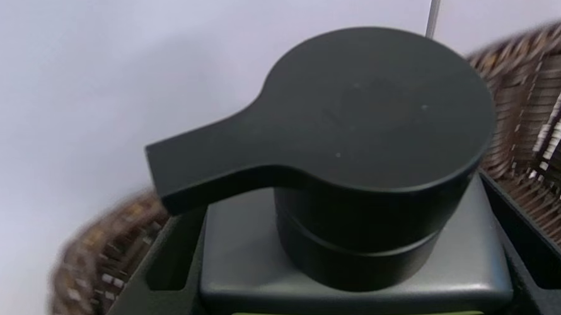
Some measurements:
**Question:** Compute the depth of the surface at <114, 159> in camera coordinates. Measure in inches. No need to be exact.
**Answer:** Around 6 inches.

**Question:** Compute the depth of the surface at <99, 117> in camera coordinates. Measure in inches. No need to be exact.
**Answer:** Around 6 inches.

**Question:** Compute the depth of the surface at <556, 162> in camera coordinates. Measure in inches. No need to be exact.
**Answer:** Around 10 inches.

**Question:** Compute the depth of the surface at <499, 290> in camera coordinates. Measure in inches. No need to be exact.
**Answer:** Around 3 inches.

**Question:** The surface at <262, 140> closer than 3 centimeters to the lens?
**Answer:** No.

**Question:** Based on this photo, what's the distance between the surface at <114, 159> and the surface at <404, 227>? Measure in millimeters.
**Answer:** About 134 millimeters.

